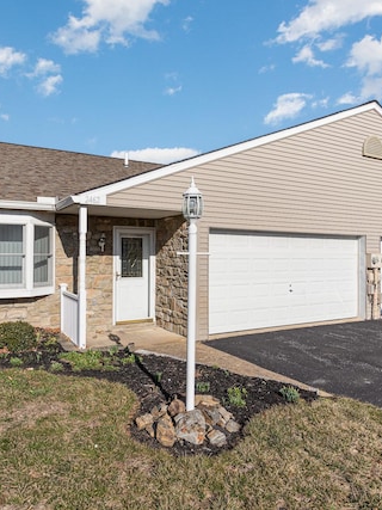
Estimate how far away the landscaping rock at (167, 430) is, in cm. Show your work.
Opposite edges: (164, 414), (170, 447)
Real span ≈ 31.8 cm
Span in pixels = √((170 - 164)² + (447 - 414)²) = 34 px
Focal length ≈ 360 px
Distance from the camera = focal length · real span / span in pixels = 360 · 31.8 / 34 = 336.7 cm
